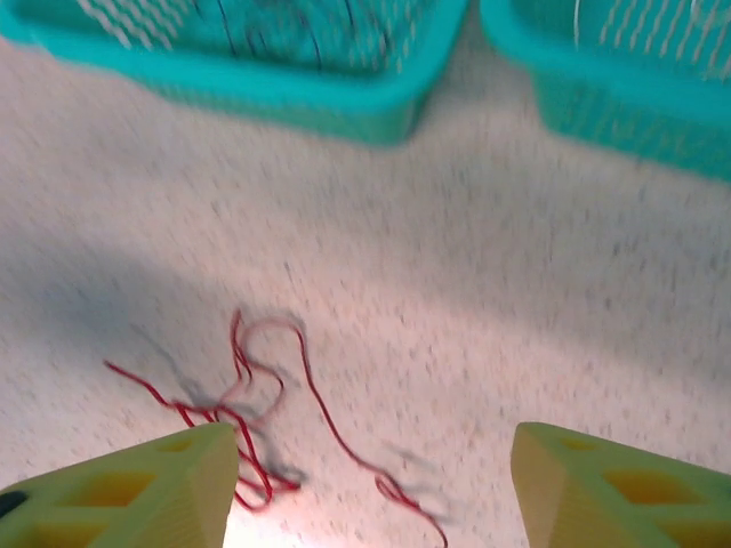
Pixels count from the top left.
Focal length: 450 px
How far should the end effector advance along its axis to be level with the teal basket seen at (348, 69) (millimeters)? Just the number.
273
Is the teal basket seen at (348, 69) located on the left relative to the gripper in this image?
yes
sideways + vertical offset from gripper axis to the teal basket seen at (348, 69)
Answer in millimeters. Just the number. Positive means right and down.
[-15, -66]
